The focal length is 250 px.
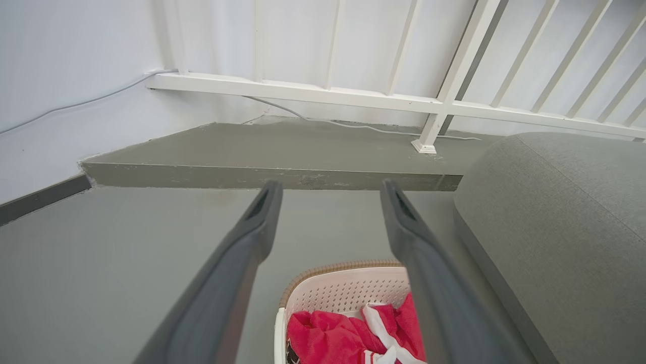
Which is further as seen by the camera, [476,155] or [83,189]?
[476,155]

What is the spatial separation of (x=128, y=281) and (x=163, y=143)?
1.255 ft

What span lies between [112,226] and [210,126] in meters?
0.397

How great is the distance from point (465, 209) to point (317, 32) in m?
0.712

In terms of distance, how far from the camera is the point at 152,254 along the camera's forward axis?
0.514 metres

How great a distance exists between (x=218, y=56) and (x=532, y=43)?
937 millimetres

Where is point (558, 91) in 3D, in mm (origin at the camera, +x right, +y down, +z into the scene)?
(889, -309, 882)

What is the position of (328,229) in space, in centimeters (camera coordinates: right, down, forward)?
(1.8, 14.2, 63.7)

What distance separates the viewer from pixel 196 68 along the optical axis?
2.247ft

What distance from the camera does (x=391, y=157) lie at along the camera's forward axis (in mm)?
819

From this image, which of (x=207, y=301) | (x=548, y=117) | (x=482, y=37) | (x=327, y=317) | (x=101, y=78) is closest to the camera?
(x=207, y=301)

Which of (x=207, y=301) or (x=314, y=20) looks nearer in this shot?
(x=207, y=301)

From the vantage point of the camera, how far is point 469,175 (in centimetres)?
58.7

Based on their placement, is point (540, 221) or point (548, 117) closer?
point (540, 221)

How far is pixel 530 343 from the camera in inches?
16.62

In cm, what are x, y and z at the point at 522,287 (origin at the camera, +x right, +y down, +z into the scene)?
(36.6, 20.8, 43.4)

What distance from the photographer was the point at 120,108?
59.0cm

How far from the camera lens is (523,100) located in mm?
945

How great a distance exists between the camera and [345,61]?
2.935 ft

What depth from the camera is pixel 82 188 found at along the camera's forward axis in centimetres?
60.2

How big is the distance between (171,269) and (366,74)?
34.02 inches

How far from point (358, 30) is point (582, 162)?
71.7cm

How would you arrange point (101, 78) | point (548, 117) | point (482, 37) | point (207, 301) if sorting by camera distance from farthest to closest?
point (548, 117) > point (482, 37) > point (101, 78) > point (207, 301)
